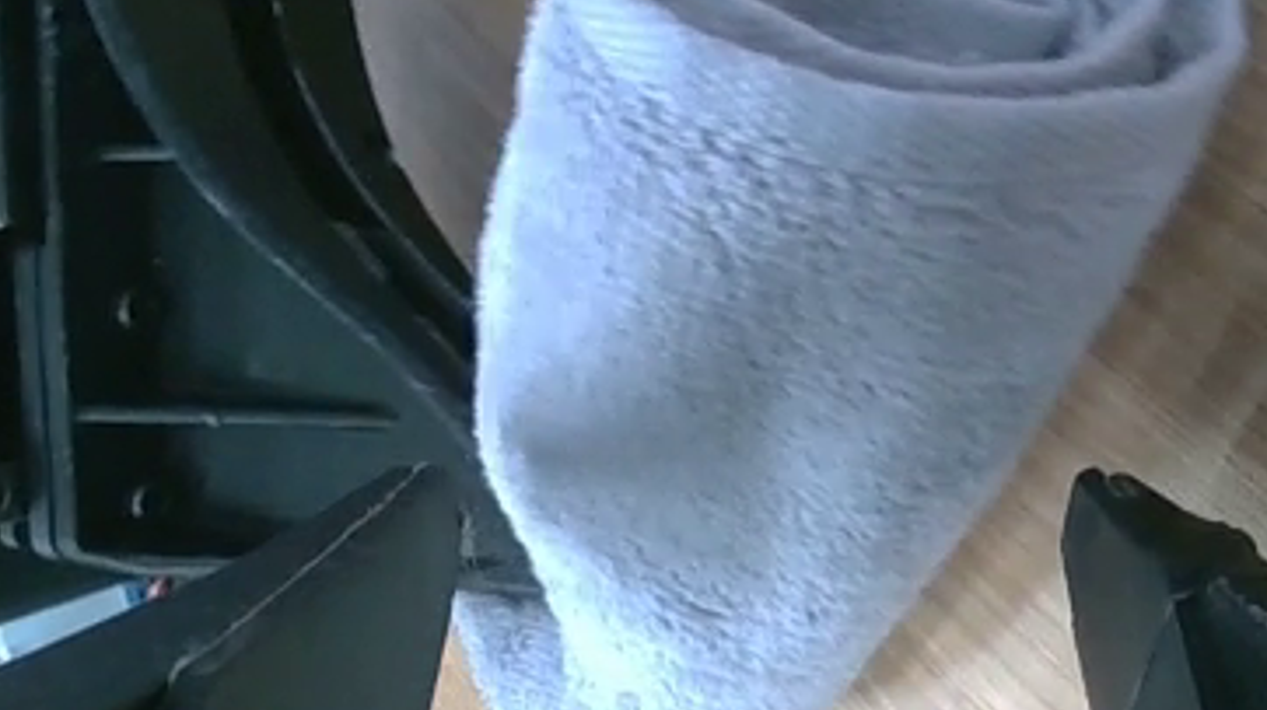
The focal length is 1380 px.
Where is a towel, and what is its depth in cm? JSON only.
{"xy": [883, 64], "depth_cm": 12.3}
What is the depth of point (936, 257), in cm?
12.7
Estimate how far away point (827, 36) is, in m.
0.125
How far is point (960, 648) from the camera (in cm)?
19.1
